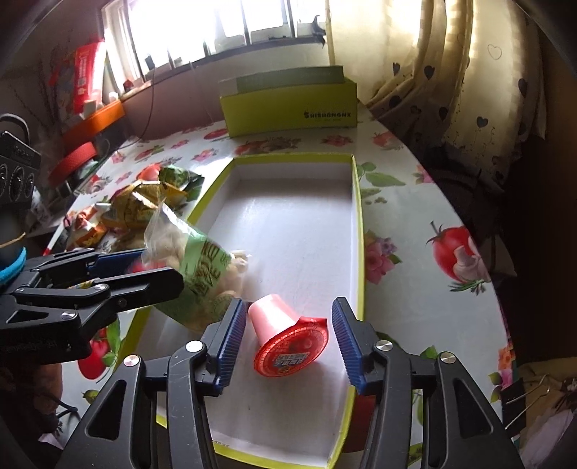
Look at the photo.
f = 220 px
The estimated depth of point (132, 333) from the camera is 12.6 cm.
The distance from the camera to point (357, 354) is 7.3 cm.
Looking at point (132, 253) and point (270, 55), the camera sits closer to point (132, 253).
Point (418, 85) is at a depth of 38.8 cm.
